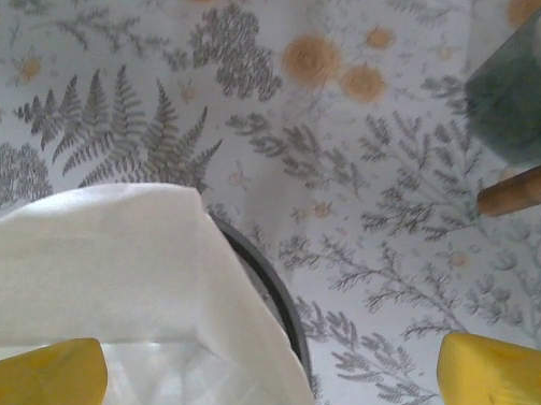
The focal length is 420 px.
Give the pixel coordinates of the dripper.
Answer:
[285, 309]

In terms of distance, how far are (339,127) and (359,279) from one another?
10.7cm

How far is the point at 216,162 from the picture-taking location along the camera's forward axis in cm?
29.8

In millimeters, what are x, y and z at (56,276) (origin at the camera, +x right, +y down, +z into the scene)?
(-65, 22, 126)

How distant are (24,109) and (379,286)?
0.945ft

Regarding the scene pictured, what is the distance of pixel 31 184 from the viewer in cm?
30.0

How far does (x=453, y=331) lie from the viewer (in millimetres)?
275

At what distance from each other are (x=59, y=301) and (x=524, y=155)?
0.926 feet

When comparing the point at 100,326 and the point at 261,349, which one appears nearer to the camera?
the point at 261,349

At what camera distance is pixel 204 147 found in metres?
0.300

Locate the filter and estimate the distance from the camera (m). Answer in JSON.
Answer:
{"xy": [102, 251], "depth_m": 0.126}

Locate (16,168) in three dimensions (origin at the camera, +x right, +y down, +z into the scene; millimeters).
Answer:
(-186, -25, 303)

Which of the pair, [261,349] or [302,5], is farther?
[302,5]

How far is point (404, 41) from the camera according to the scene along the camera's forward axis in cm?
30.8

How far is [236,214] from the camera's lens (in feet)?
0.958

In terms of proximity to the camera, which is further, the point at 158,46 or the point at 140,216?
the point at 158,46

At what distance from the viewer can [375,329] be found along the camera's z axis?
0.908ft

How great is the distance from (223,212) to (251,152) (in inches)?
1.85

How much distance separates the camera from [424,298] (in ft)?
0.915
